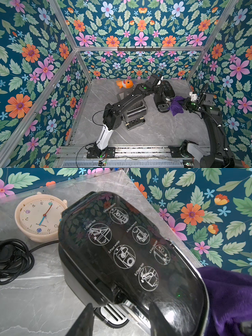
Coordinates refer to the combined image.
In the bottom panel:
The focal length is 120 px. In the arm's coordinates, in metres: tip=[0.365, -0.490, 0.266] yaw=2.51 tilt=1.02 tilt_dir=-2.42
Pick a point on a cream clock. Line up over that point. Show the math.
Cream clock: at (40, 218)
Spot straight below the gripper: (117, 308)
Offset right in the image ~ -0.159 m
Offset up in the image ~ 0.202 m
Image right, in the arm's axes = (cos(yaw), sin(yaw)) = (cos(2.51), sin(2.51)) = (-0.807, 0.590)
Image up, in the arm's axes = (-sin(yaw), cos(yaw)) = (-0.590, -0.807)
Move = offset right * image right + offset up * image up = -0.159 * (-0.807, 0.590) + 0.202 * (-0.590, -0.807) = (0.009, -0.257) m
New position = tip + move = (0.365, -0.490) + (0.009, -0.257) = (0.374, -0.747) m
Distance to move = sqrt(0.009**2 + (-0.257)**2) = 0.257 m
Lined up already (within 0.02 m)? 0.257 >= 0.02, so no
